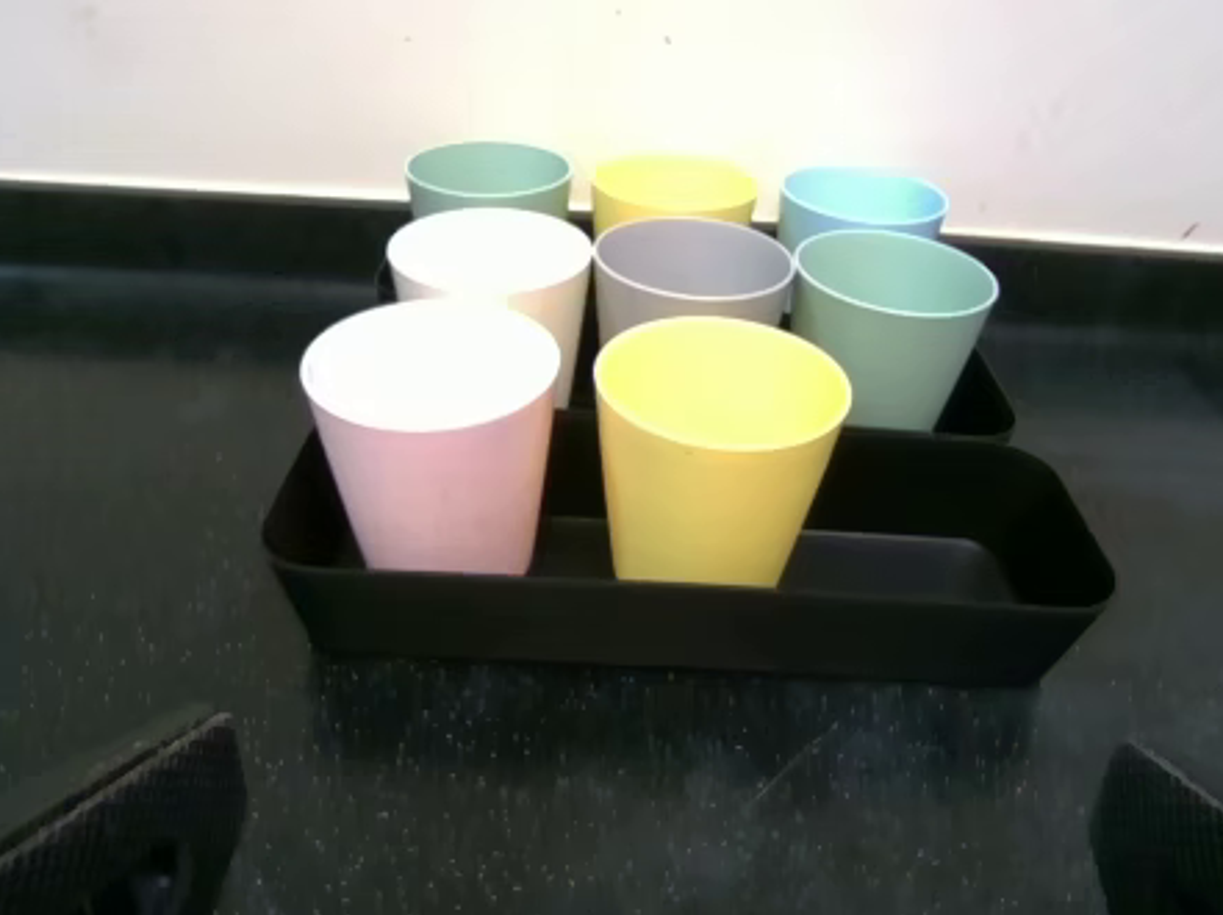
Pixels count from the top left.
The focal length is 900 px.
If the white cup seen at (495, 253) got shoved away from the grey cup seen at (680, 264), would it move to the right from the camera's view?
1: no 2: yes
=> 1
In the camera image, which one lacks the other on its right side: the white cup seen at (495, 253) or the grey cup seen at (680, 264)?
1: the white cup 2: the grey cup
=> 2
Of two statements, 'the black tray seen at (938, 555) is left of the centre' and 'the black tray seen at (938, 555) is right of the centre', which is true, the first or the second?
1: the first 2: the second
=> 2
